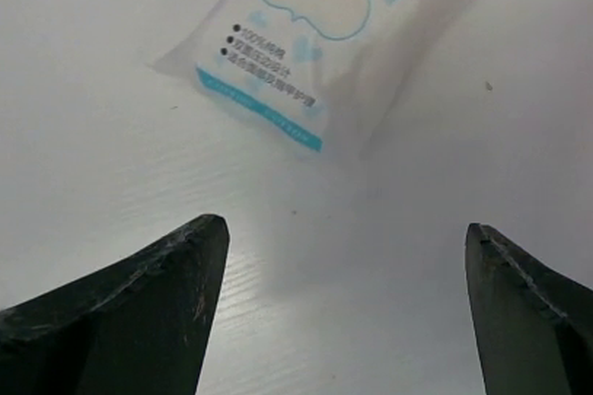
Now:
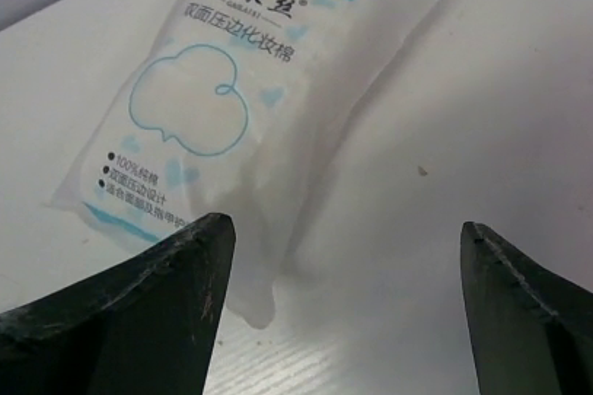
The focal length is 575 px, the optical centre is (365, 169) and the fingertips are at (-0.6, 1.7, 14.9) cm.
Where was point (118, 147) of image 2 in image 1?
[245, 21]
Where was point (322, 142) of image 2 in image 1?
[421, 43]
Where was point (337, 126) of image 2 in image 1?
[434, 31]
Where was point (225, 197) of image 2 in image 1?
[337, 80]
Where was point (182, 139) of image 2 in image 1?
[312, 21]
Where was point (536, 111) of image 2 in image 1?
[591, 48]
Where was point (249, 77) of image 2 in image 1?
out of view
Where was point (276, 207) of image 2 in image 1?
[373, 95]
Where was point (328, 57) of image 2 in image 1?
out of view
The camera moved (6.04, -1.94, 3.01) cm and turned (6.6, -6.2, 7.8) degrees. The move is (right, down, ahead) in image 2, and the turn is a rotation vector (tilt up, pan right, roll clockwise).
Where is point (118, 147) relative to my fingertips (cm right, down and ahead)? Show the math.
In image 1: (245, 21)
Lens distortion: small
With the camera's turn undone = (245, 21) rotated by (-6.6, 6.2, -7.8) degrees = (297, 104)
Disparity in x = 297 - 118 = 179 px
Pixels from centre = 297 - 365 = -68 px
Depth = (focal length · move right - pixels from centre · move ahead) / disparity = (575 · 6.04 - (-68) · 3.01) / 179 = (3473 - (-204.68)) / 179 = 3677.68 / 179 = 20.5 cm
Right of the camera = (x - centre x) · depth / focal length = (118 - 365) · 20.5 / 575 = -8.8 cm
Down from the camera = (y - centre y) · depth / focal length = (147 - 169) · 20.5 / 575 = -0.8 cm
Offset = (right, down, depth) - fingertips = (-8.8, -0.8, 20.5) - (-0.6, 1.7, 14.9) = (-8.2, -2.5, 5.6) cm
Is that point where the fingertips would close? no
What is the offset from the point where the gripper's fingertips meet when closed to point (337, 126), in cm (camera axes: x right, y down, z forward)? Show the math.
In image 1: (434, 31)
Lens distortion: small
With the camera's turn undone = (434, 31) rotated by (-6.6, 6.2, -7.8) degrees = (481, 85)
Disparity in x = 481 - 337 = 144 px
Pixels from centre = 481 - 365 = 116 px
Depth = (focal length · move right - pixels from centre · move ahead) / disparity = (575 · 6.04 - 116 · 3.01) / 144 = (3473 - 349.16) / 144 = 3123.84 / 144 = 21.7 cm
Right of the camera = (x - centre x) · depth / focal length = (337 - 365) · 21.7 / 575 = -1.1 cm
Down from the camera = (y - centre y) · depth / focal length = (126 - 169) · 21.7 / 575 = -1.6 cm
Offset = (right, down, depth) - fingertips = (-1.1, -1.6, 21.7) - (-0.6, 1.7, 14.9) = (-0.5, -3.3, 6.8) cm
Is that point where the fingertips would close? no
